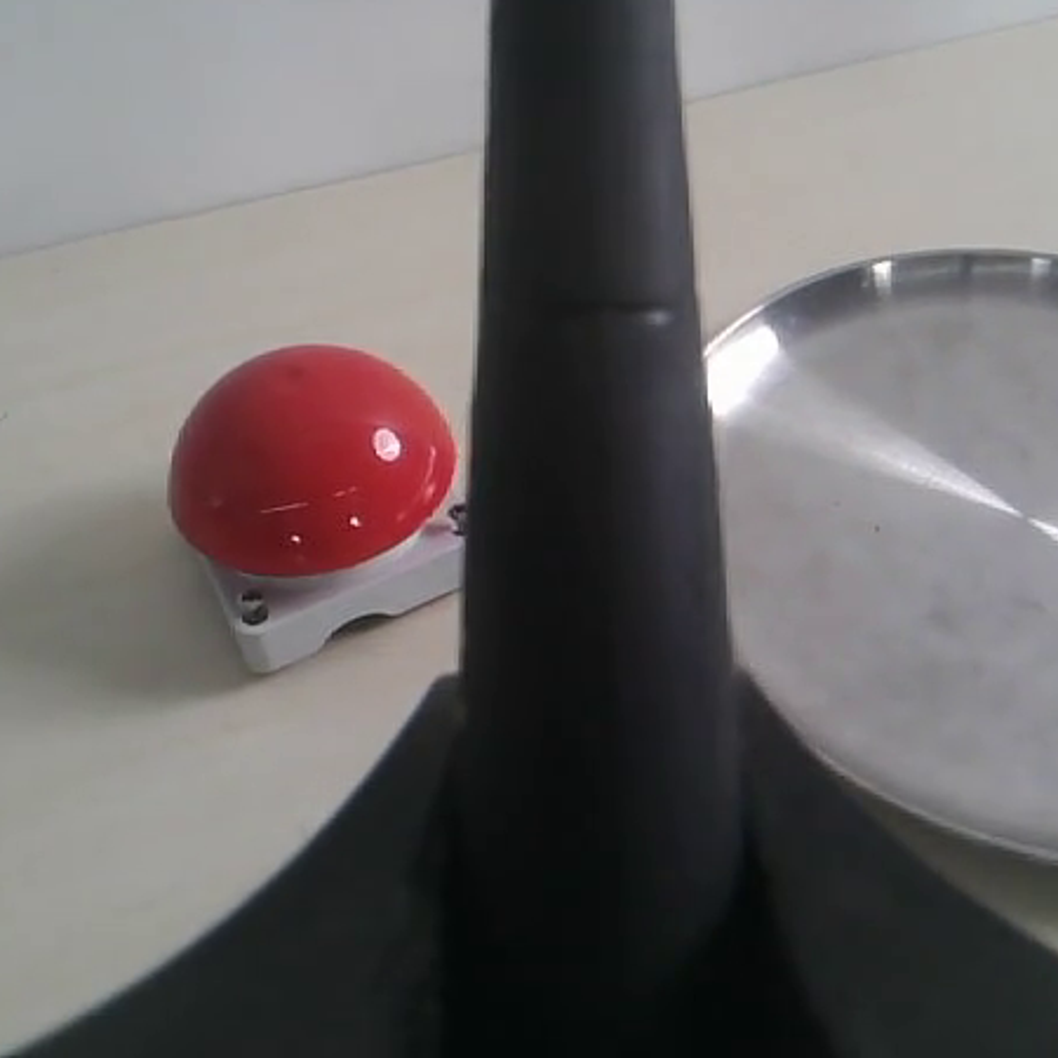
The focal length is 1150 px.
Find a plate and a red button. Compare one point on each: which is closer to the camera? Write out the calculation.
Plate: at (1028, 483), depth ≈ 41.5 cm
Red button: at (316, 457), depth ≈ 35.5 cm
Depths: 35.5 < 41.5
Closer: red button
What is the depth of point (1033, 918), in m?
0.312
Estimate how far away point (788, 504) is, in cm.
41.3
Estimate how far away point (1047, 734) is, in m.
0.347
